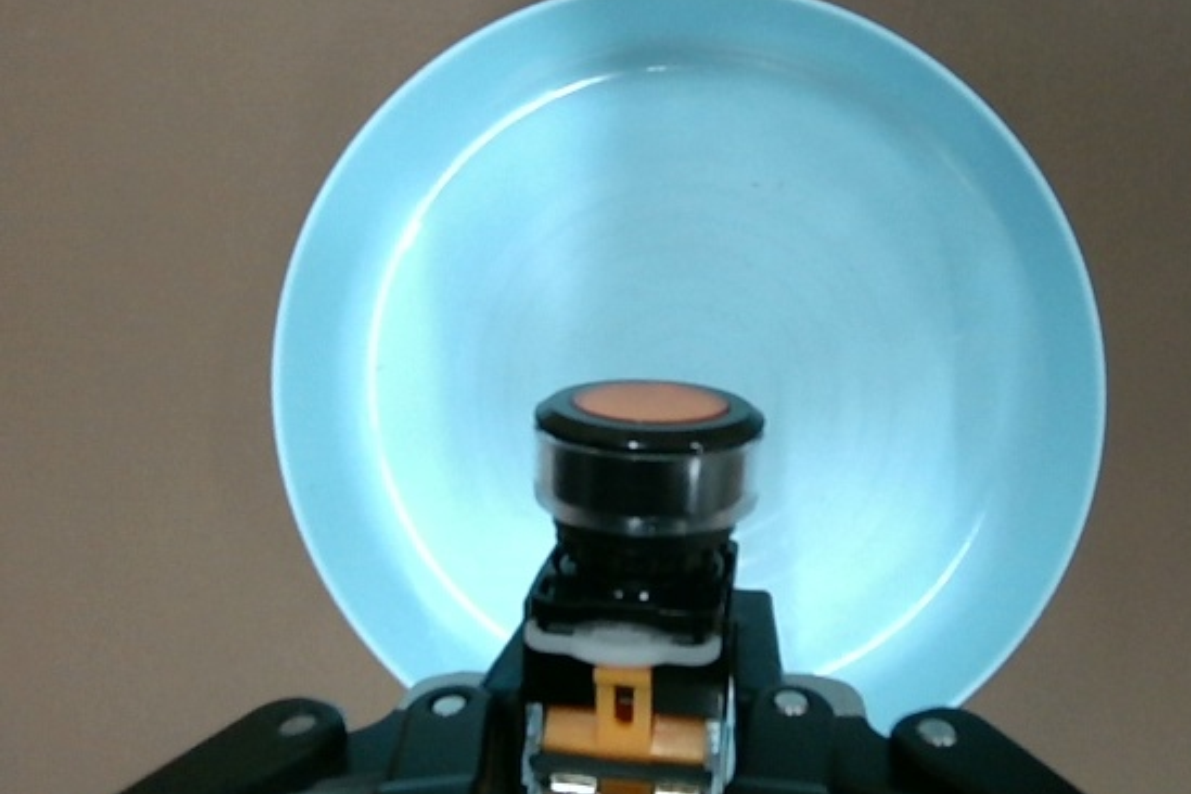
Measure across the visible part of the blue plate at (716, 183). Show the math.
Physical size ≈ 18.2 cm
Opposite edges: (283, 305), (1103, 381)
Size in pixels = √((1103 - 283)² + (381 - 305)²) = 824 px
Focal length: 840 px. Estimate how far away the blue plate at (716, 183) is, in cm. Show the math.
Depth = focal length × physical size / size in pixels = 840 × 18.2 / 824 = 18.6 cm
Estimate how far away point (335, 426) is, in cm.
19.7
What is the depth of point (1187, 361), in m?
0.197
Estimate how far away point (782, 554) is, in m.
0.201
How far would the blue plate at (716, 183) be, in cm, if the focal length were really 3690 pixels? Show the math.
Depth = focal length × physical size / size in pixels = 3690 × 18.2 / 824 = 81.5 cm
